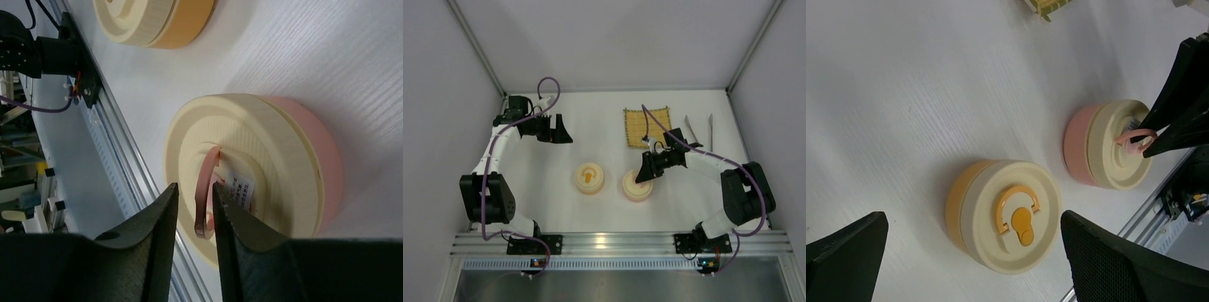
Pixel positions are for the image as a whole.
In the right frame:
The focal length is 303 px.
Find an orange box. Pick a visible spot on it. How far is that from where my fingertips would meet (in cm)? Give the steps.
Where the fingertips would meet: pixel (971, 219), depth ≈ 14.9 cm
Orange box: pixel (1004, 214), depth ≈ 29.1 cm
Ahead = object depth − fingertip depth = 29.1 − 14.9 = 14.2 cm
Right of the fingertips ≈ 3.3 cm
Down from the fingertips ≈ 1.3 cm
Straight-line distance = √(ahead² + right² + down²) = √(14.2² + 3.3² + 1.3²) = 14.6 cm
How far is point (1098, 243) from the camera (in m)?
0.103
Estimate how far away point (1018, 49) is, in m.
0.359
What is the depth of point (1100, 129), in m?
0.358
